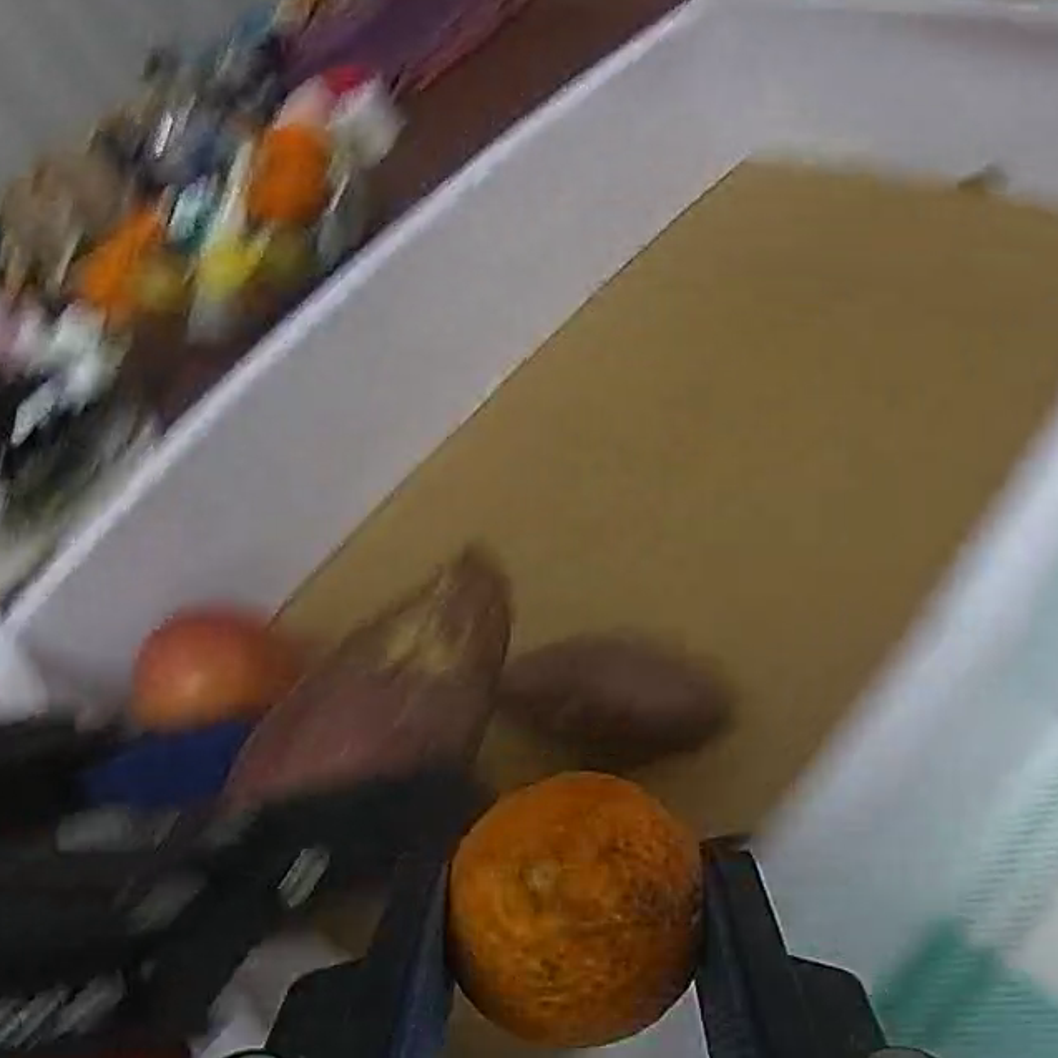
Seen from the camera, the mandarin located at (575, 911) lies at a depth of 10.7 cm.
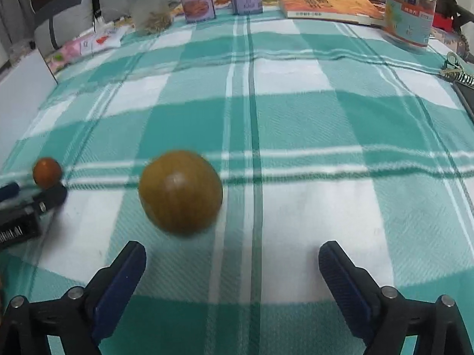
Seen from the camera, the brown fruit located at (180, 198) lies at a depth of 11.1 cm.
